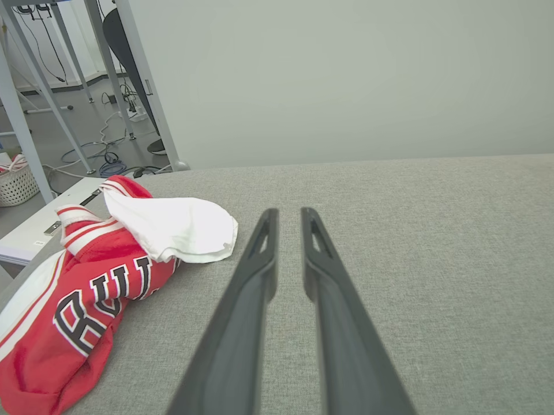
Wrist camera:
Question: From the camera's point of view, which is nearer: the woven basket located at (16, 184) or the point at (167, 274)?
Answer: The point at (167, 274).

Question: What's the camera depth reading for the point at (466, 268) (centimeters)? Round it. Say it as you would aloud.
Answer: Twenty-six centimetres.

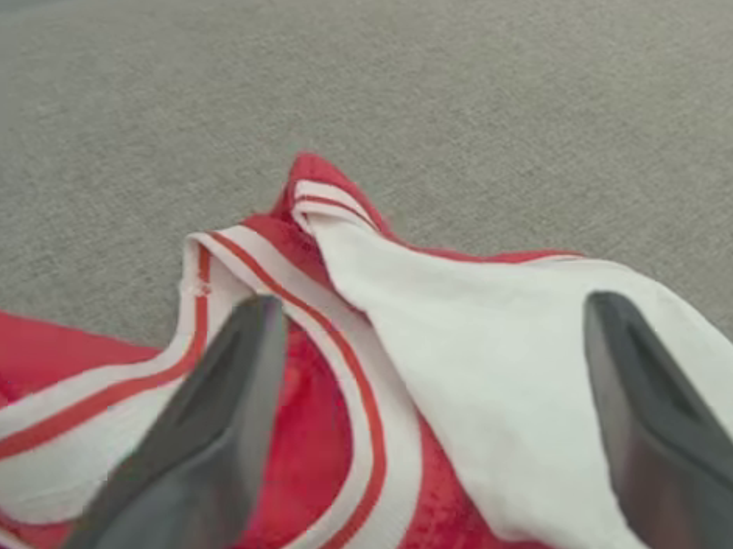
Question: From the camera's point of view, which is nearer: the point at (431, 207) or the striped neckline located at (330, 417)?
Answer: The striped neckline located at (330, 417).

Question: What's the camera depth reading for the point at (245, 227) (centimeters)? Round it. Say it as you would aloud.
Answer: Twenty-two centimetres.

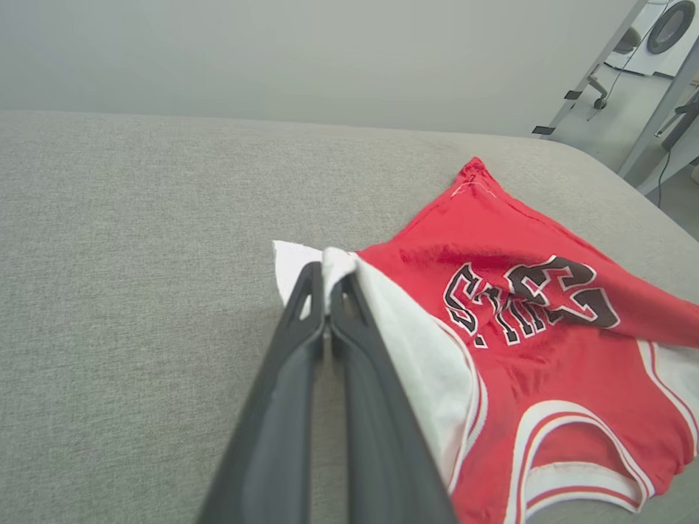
Question: From the camera's point of view, which is nearer: the point at (397, 164) or the point at (433, 63)?
Answer: The point at (397, 164).

Question: What's the camera depth reading for the point at (486, 102) (centimeters)? Round it. Say it as you would aloud.
Answer: Seventy-eight centimetres.

